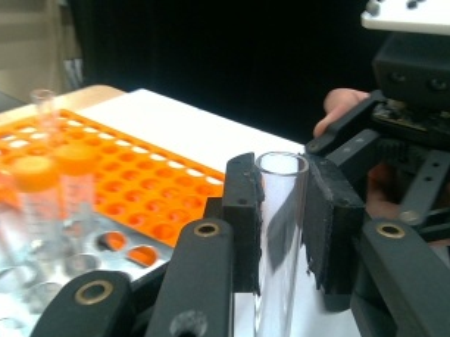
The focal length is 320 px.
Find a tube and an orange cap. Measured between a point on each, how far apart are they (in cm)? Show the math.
Tube: at (281, 180), depth: about 8.9 cm
Orange cap: at (34, 169), depth: about 15.6 cm
Offset across the image: about 11.4 cm
Depth offset = 15.6 - 8.9 = 6.7 cm
Distance = sqrt(offset across the image^2 + depth offset^2) = sqrt(11.4^2 + 6.7^2) = 13.2 cm
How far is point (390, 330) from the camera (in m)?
0.067
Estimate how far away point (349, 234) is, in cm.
8.0
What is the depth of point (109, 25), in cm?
128.2
